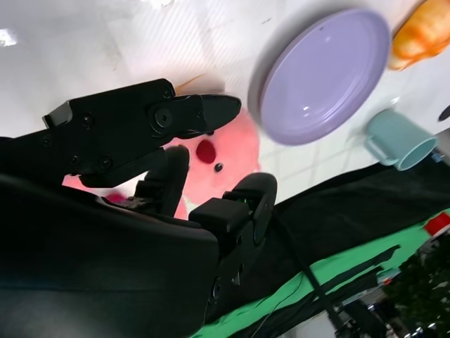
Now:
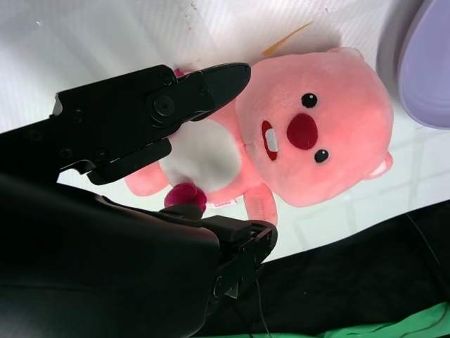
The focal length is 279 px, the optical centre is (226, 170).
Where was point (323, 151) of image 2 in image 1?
[219, 164]
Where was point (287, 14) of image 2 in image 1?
[189, 67]
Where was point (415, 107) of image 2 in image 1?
[272, 132]
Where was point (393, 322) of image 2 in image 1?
[269, 295]
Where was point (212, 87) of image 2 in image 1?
moved
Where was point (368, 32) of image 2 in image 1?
[241, 82]
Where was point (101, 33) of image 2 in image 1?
[31, 66]
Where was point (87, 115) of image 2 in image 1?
on the gripper
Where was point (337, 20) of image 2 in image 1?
[221, 73]
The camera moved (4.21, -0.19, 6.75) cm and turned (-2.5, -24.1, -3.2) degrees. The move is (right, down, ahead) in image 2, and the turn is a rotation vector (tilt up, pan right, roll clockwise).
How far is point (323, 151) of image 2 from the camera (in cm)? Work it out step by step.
Same point in image 1: (219, 164)
Lens distortion: small
With the camera's turn undone = (219, 164) rotated by (2.5, 24.1, 3.2) degrees = (343, 154)
Parallax in x = 343 - 323 = 20 px
Pixels from centre = 343 - 226 = 117 px
Depth = (focal length · move right - pixels from centre · move ahead) / parallax = (279 · 4.21 - 117 · 6.75) / 20 = (1174.59 - 789.75) / 20 = 384.84 / 20 = 19.2 cm
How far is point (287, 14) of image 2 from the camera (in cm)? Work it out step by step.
Same point in image 1: (189, 67)
Lens distortion: small
With the camera's turn undone = (189, 67) rotated by (2.5, 24.1, 3.2) degrees = (316, 50)
Parallax in y = 50 - 14 = 36 px
Pixels from centre = 50 - 170 = -120 px
Depth = (focal length · move down - pixels from centre · move ahead) / parallax = (279 · (-0.19) - (-120) · 6.75) / 36 = (-53.01 - (-810)) / 36 = 756.99 / 36 = 21.0 cm
